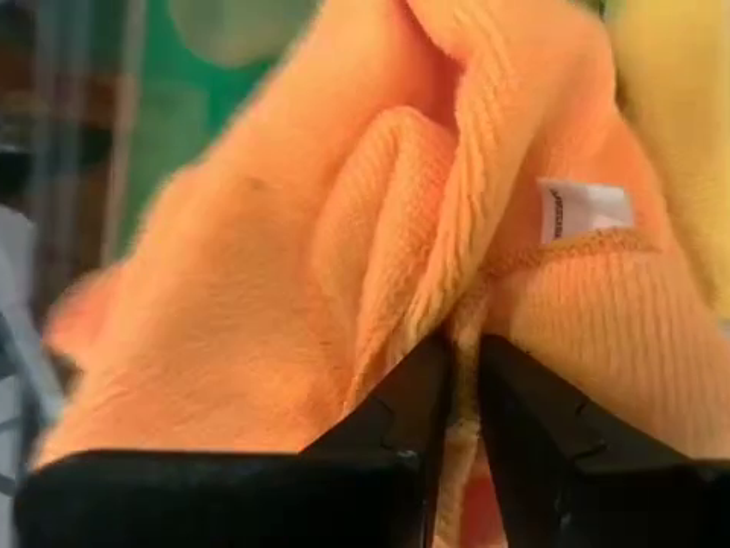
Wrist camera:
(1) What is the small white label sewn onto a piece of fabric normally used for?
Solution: Showing brand or care information
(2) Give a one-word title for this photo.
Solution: Fabric
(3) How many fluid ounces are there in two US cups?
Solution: There are 16 US fluid ounces in two US cups.
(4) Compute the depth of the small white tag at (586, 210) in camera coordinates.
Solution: 0.098 m
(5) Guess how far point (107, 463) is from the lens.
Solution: 0.038 m
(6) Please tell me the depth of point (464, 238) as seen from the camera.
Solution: 0.093 m
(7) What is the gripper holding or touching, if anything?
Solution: Orange ribbed fabric
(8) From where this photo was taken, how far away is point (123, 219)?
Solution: 0.219 m
